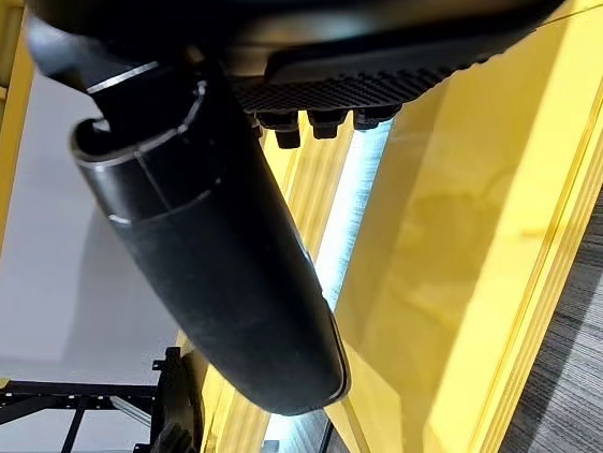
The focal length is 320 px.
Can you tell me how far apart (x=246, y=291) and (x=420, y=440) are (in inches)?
24.56

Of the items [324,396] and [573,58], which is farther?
[573,58]

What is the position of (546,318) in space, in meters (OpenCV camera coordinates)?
(0.343, 0.128, 0.463)

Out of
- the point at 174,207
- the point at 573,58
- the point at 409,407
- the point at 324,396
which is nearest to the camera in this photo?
the point at 174,207

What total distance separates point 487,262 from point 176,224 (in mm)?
549

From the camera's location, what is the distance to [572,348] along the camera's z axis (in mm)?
551

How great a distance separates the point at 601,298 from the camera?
53.1 cm

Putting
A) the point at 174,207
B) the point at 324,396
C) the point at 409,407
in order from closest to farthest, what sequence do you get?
the point at 174,207 < the point at 324,396 < the point at 409,407

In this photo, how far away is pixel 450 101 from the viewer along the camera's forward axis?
655 mm

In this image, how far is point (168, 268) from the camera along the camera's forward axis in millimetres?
69

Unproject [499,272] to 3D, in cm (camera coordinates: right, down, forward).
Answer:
(29.5, 6.7, 49.2)

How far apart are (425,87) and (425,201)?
2.035 feet

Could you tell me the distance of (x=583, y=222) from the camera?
45.4 centimetres

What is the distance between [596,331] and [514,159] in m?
0.308

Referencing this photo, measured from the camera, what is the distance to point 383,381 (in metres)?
0.649

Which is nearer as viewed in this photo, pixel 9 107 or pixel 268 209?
pixel 268 209

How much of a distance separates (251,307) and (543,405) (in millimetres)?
717

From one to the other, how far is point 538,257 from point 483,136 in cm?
22.9

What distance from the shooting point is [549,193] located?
45.4cm

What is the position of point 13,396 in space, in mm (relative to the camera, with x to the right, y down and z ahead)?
(-563, 333, 622)

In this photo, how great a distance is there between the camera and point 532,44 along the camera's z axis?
1.708 feet

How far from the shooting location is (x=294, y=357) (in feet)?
0.285

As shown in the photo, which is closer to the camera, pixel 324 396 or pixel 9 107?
pixel 324 396
